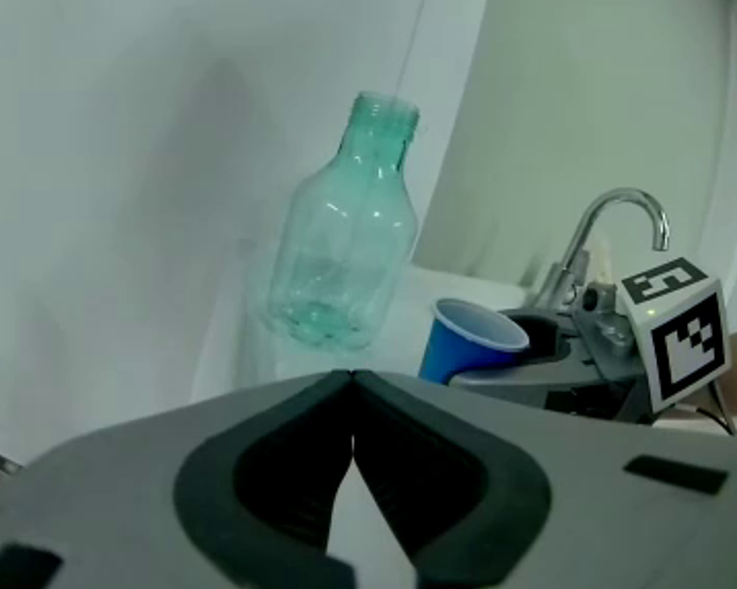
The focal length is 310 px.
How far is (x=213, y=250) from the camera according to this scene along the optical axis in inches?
15.17

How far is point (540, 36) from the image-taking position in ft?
1.60

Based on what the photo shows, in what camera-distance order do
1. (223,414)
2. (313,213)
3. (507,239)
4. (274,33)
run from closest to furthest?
(223,414), (313,213), (274,33), (507,239)

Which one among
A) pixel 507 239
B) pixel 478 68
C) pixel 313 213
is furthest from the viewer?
pixel 507 239

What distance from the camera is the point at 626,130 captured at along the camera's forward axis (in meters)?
0.65

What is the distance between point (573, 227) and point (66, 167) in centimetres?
103.3

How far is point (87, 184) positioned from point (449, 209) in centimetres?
62.2

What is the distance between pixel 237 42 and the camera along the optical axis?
277 mm

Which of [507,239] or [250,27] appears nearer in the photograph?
[250,27]

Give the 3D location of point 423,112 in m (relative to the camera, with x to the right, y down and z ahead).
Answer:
(0.078, -0.243, 0.368)

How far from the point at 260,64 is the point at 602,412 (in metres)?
0.47

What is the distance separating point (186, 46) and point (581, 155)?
851mm

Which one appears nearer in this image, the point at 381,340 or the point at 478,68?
the point at 381,340

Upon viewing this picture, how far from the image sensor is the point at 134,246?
359 millimetres

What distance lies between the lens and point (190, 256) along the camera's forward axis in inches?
15.07

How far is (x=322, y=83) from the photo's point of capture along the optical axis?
0.32 metres

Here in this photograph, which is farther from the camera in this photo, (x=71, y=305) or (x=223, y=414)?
(x=71, y=305)

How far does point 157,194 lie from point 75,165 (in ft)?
0.44

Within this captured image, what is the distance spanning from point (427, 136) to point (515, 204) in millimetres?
355

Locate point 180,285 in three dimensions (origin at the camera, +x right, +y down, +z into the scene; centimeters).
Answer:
(-26.3, -0.4, 39.7)

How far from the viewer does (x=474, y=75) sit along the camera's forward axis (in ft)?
1.63

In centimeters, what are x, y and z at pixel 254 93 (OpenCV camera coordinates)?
(-14.1, -24.2, 31.2)

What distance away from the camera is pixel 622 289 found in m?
0.20
